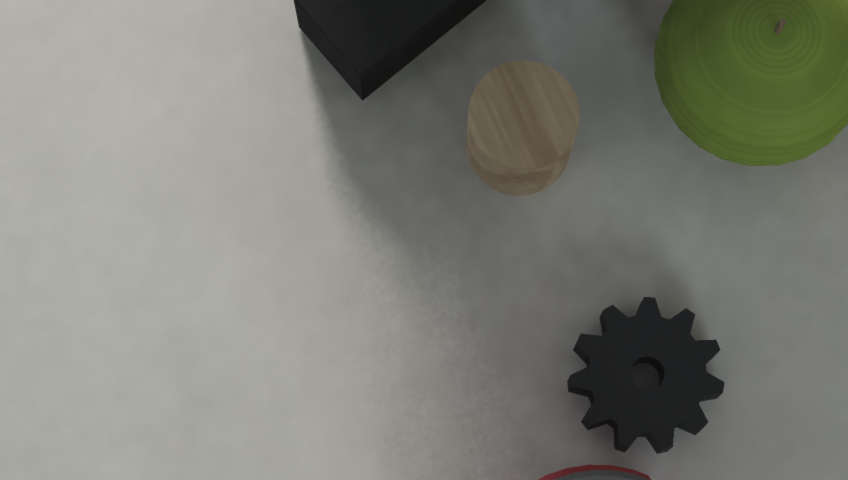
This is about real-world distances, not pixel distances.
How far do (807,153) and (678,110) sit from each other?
4.9 cm

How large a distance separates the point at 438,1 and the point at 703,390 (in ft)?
0.558

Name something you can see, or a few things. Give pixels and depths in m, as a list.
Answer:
- gear (654,350): 0.762 m

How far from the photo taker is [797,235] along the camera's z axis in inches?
31.00

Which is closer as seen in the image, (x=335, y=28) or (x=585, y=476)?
(x=585, y=476)

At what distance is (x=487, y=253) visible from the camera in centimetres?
78.6

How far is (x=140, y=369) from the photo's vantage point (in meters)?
0.778

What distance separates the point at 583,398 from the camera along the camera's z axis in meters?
0.775

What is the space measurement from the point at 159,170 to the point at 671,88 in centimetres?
19.4

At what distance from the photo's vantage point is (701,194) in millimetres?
791

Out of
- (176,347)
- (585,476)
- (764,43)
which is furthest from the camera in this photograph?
(176,347)

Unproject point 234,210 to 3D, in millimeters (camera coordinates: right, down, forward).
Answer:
(-71, -11, 789)

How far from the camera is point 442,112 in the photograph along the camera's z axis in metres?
0.797

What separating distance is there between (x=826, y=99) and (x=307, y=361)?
21.0 cm

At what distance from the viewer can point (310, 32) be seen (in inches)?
31.05

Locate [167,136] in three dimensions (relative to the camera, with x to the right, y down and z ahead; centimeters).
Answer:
(-9.6, -3.9, 79.5)

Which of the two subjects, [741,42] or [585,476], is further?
[741,42]

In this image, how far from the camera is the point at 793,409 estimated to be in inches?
30.49
